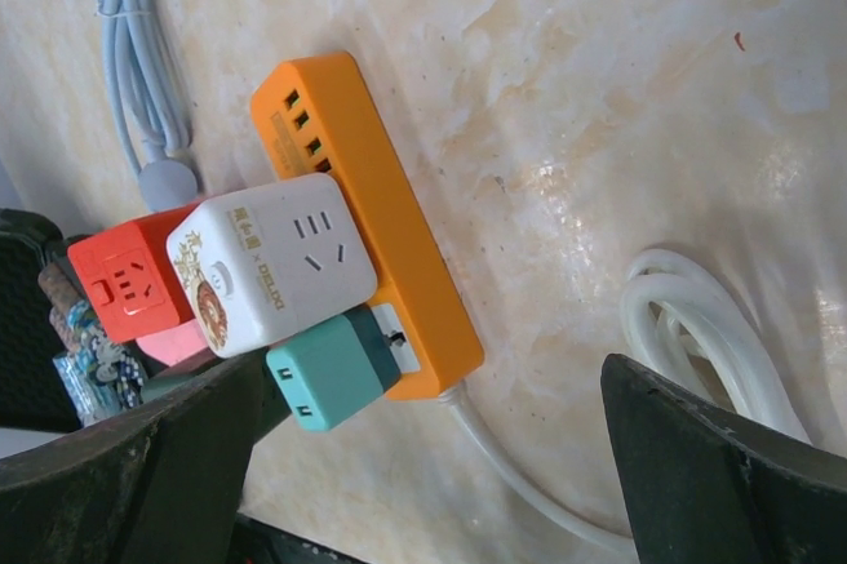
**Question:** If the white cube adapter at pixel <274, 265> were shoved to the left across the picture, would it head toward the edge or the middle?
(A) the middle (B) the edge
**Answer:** (B) the edge

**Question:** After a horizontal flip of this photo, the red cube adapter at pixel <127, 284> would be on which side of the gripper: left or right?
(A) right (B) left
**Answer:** (A) right

